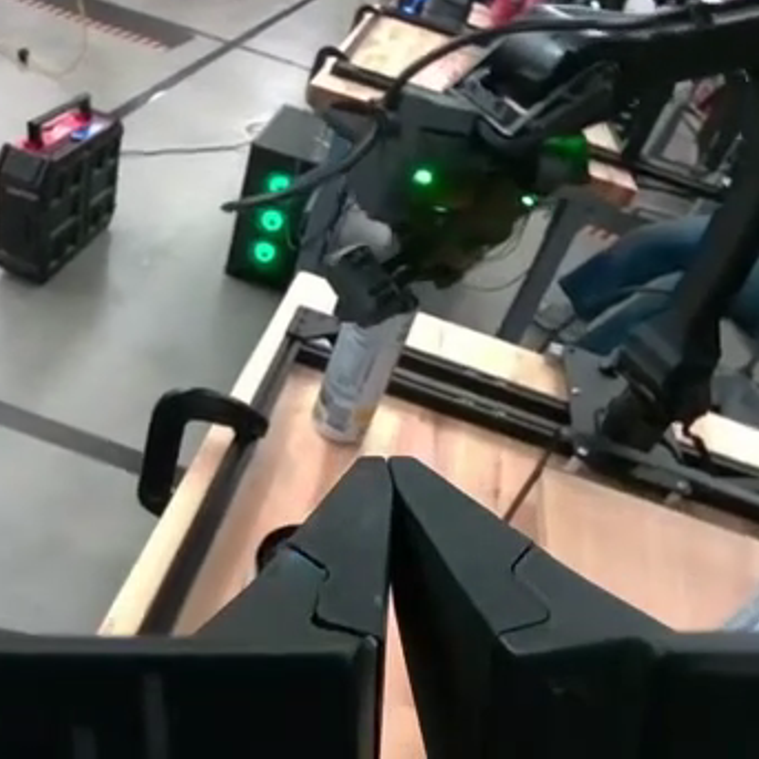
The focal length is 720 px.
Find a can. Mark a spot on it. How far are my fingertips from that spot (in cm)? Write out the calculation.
Where the fingertips would meet: pixel (392, 492), depth ≈ 11.0 cm
Can: pixel (368, 350), depth ≈ 61.4 cm
Forward = object depth - fingertip depth = 61.4 - 11.0 = 50.4 cm
Right of the fingertips ≈ 2.6 cm
Down from the fingertips ≈ -3.3 cm
Total distance = √(forward² + right² + down²) = √(50.4² + 2.6² + (-3.3)²) = 50.6 cm
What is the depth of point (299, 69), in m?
4.439
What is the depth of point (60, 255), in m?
2.183
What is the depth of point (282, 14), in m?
5.183
